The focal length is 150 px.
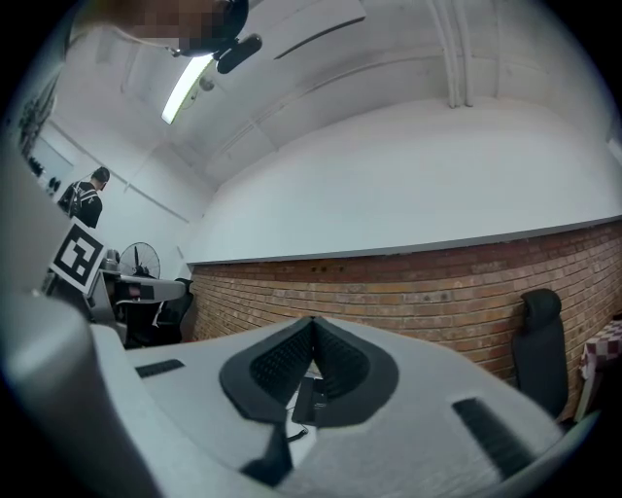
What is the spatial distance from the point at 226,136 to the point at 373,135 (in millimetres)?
2112

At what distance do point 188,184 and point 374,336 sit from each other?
3.48 m

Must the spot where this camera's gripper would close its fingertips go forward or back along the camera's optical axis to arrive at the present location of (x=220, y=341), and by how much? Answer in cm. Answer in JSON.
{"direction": "back", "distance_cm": 4.0}

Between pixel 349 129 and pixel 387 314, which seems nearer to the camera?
pixel 387 314

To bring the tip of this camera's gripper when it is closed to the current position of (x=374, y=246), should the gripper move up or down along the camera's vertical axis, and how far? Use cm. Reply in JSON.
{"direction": "up", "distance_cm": 4.5}

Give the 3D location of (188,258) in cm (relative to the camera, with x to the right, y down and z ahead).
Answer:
(-203.1, 21.8, 196.4)

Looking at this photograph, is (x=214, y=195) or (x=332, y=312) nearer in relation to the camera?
(x=332, y=312)

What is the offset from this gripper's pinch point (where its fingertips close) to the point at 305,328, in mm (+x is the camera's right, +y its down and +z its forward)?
(2, 6, -10)

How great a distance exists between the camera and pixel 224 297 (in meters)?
1.30

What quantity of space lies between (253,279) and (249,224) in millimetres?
523

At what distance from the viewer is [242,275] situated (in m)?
1.28

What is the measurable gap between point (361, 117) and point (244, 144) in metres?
1.69

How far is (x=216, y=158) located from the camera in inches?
83.17

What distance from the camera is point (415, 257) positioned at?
2.209 feet

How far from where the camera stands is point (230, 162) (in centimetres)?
218.2

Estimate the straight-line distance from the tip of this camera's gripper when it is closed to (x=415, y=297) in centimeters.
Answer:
72.9

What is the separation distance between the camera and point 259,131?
5.331ft

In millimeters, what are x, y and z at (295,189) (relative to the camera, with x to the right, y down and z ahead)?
(-143, -471, 1193)

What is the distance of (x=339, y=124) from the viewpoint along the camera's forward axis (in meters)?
1.39

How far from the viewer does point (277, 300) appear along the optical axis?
981 millimetres

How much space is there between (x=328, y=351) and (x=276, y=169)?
1.82 m

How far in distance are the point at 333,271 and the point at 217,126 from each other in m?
2.60

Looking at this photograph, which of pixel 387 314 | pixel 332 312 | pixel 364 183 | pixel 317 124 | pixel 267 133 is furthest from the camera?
pixel 267 133

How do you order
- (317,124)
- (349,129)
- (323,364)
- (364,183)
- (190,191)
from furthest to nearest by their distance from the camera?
(190,191), (317,124), (349,129), (364,183), (323,364)

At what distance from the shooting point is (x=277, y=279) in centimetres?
106.1

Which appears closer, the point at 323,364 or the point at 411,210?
the point at 323,364

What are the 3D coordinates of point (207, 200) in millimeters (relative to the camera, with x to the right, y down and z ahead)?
(-2142, -895, 2549)
